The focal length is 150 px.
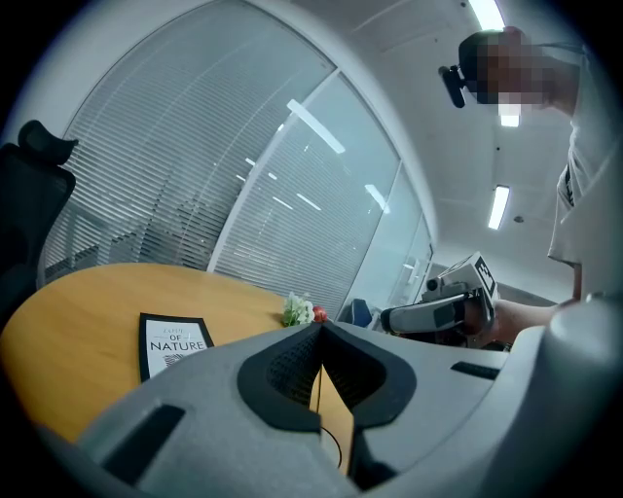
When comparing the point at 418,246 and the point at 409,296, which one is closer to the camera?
the point at 418,246

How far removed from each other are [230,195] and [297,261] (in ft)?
1.698

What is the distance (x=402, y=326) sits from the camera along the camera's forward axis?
12.1cm

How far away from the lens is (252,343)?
0.074 metres

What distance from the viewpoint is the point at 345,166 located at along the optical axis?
942 mm

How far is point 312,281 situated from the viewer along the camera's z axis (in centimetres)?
99.8

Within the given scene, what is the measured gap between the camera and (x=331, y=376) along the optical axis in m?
0.088

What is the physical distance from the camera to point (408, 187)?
1543 mm

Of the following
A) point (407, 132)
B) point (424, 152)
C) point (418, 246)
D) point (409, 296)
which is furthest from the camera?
point (409, 296)

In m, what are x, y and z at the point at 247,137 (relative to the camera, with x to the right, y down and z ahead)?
(-0.330, -0.552, 0.583)

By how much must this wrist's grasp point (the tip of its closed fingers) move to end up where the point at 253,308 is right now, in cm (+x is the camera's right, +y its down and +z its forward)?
(-23.6, 16.8, 39.3)

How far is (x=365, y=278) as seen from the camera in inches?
53.44

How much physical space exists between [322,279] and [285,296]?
29.4 centimetres

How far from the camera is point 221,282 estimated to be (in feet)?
1.865

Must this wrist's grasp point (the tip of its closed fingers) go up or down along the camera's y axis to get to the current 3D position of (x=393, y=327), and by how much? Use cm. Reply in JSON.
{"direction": "down", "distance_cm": 2.3}

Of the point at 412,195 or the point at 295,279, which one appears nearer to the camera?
the point at 295,279

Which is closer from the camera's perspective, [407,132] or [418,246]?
[407,132]

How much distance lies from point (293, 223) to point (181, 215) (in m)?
0.565

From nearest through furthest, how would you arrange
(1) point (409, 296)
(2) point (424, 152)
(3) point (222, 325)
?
(3) point (222, 325), (2) point (424, 152), (1) point (409, 296)

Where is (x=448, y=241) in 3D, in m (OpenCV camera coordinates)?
(2.981, -0.178, 2.629)

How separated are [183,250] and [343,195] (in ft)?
3.259

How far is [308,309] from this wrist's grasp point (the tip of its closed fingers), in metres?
0.429

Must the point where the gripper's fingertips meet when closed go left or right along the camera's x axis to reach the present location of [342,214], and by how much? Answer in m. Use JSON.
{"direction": "right", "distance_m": 0.185}

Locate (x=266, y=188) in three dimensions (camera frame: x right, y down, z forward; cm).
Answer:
(-24.8, -31.3, 69.6)

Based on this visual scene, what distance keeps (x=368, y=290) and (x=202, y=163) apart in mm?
1620

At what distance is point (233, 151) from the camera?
1.860ft

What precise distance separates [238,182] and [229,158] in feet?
0.418
